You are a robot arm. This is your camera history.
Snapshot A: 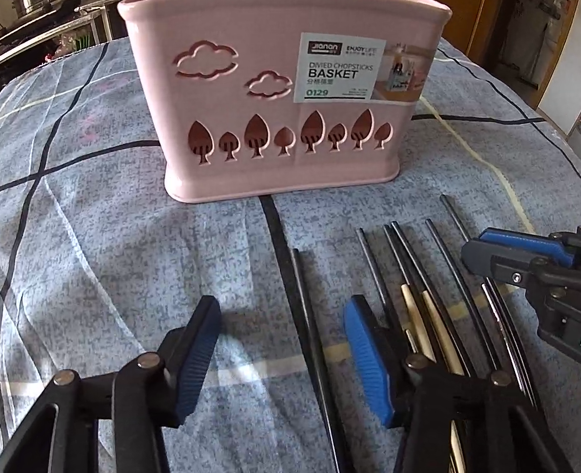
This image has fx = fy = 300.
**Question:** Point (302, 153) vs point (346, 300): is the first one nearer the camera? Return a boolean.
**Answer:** False

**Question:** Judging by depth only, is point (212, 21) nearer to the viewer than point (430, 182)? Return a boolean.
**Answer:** True

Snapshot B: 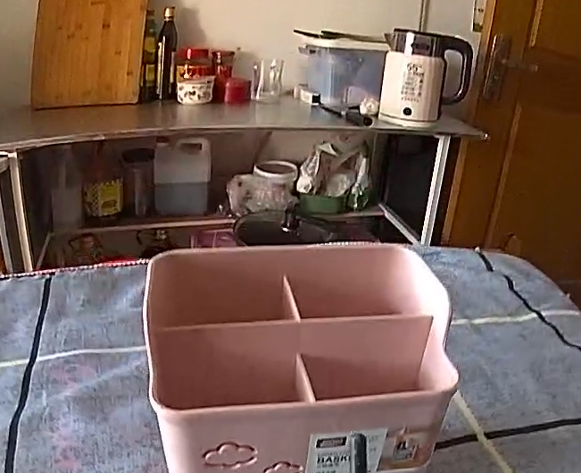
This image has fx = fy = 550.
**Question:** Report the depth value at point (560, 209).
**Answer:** 1.62 meters

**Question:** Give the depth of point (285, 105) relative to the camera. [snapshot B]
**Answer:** 1.44 meters

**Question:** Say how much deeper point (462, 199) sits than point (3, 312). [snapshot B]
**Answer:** 1.03 meters

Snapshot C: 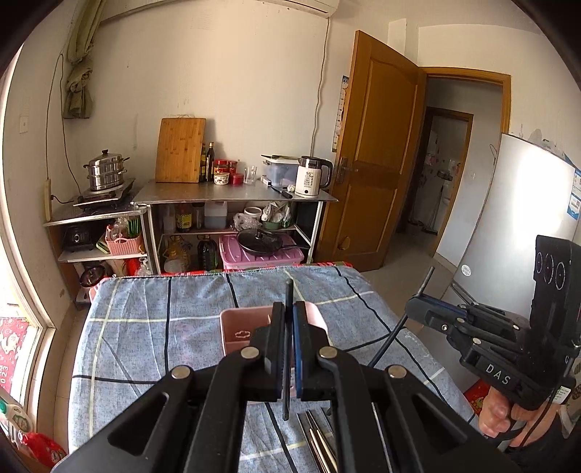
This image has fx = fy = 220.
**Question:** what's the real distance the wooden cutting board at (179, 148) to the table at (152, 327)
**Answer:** 1.23 meters

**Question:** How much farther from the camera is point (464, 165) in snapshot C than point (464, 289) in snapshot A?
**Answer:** 1.80 meters

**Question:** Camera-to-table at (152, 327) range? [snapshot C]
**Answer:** 0.39 meters

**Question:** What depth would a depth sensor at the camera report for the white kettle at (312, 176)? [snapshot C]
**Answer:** 1.23 meters

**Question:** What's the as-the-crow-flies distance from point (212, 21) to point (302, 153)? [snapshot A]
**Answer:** 0.08 meters

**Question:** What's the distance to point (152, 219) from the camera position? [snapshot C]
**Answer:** 1.05 meters

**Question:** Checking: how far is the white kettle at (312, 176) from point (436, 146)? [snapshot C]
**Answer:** 2.99 meters

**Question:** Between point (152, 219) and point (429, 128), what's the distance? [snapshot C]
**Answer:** 3.52 meters

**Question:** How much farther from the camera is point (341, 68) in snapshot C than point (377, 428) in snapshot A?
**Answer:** 1.21 meters

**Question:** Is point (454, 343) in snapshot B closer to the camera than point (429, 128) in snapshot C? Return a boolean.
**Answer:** True

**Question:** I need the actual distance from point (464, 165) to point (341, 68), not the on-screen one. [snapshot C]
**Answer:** 1.89 meters

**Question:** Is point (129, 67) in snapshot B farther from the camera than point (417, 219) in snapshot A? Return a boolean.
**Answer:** True

